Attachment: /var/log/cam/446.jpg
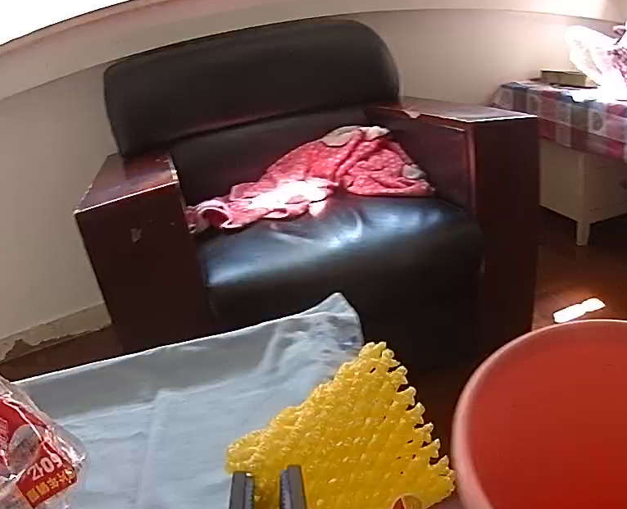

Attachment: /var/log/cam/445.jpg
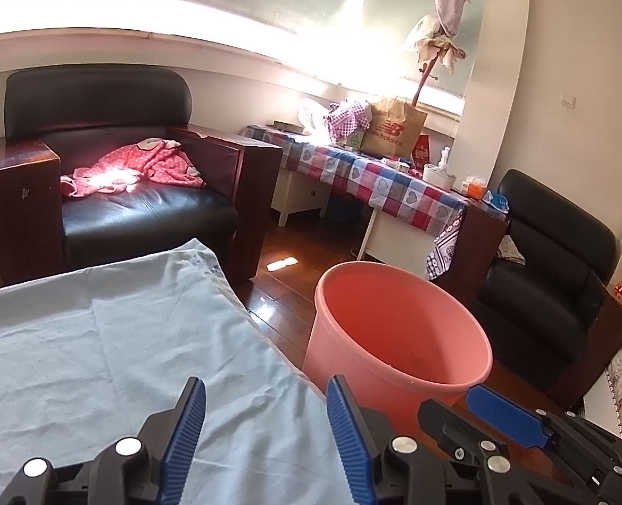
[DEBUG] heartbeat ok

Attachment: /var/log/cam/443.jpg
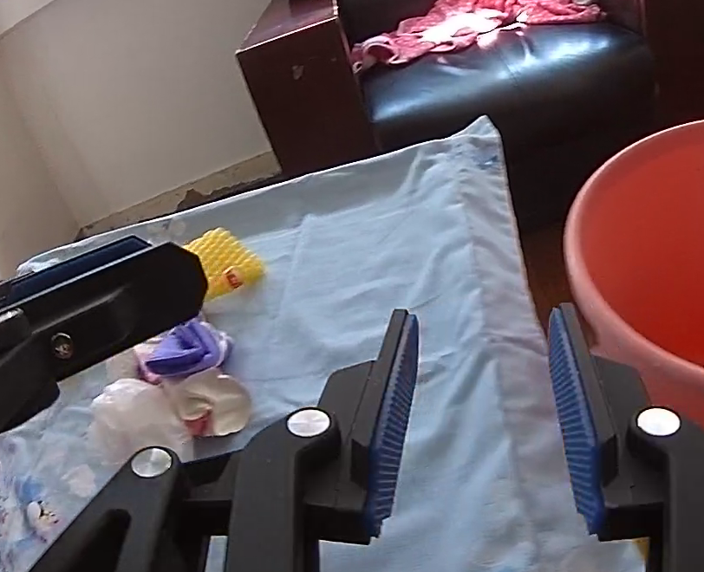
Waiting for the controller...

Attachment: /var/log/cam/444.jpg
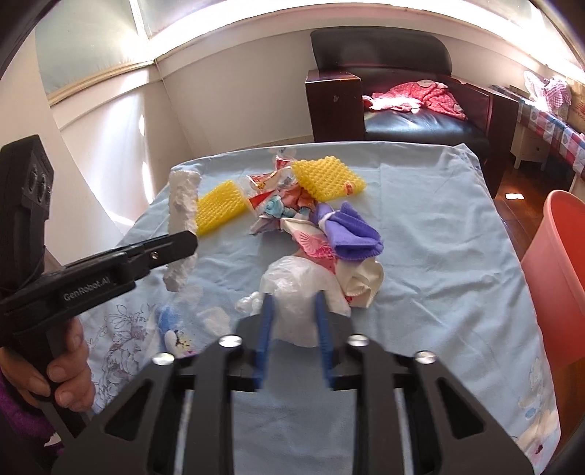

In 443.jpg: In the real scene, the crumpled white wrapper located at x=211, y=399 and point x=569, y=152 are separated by 86.1 centimetres, point to point.
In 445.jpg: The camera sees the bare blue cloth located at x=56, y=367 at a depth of 20.2 centimetres.
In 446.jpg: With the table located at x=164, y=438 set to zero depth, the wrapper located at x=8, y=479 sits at -19.3 centimetres.
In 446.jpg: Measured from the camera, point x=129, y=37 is 126.5 centimetres away.
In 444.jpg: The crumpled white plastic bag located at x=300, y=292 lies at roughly 12.0 centimetres from the camera.
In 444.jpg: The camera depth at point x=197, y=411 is 4.2 centimetres.
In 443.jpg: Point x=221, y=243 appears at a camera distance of 41.4 centimetres.
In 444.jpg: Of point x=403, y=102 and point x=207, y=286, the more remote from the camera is point x=403, y=102.
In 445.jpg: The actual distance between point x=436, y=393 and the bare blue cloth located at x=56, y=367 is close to 33.5 centimetres.
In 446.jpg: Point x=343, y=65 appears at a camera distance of 135.7 centimetres.
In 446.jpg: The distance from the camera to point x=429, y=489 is 14.2 centimetres.
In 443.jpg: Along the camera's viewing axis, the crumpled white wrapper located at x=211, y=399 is 29.0 centimetres out.
